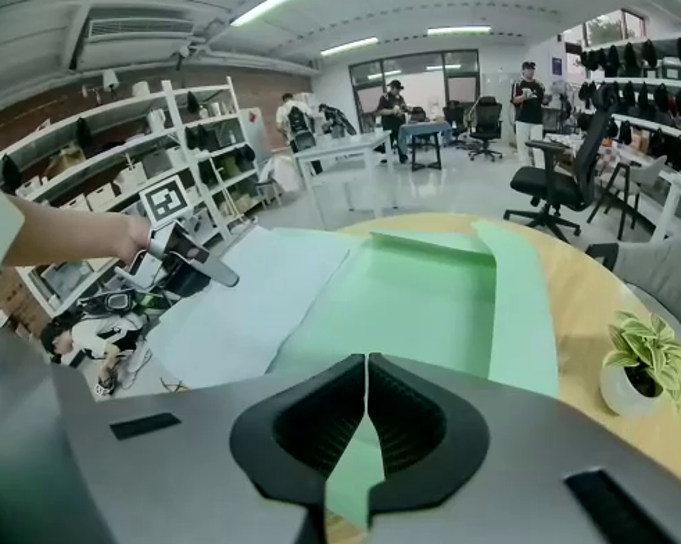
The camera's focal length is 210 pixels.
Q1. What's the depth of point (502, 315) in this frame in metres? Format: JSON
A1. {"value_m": 0.15}

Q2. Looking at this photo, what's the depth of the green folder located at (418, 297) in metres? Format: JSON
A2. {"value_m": 0.24}

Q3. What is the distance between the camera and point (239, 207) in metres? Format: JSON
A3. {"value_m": 2.80}

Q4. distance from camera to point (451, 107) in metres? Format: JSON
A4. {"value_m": 3.38}

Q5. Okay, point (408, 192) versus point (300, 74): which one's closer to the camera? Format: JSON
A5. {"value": "point (408, 192)"}

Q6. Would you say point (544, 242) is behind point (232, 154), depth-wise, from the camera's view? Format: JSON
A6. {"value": false}

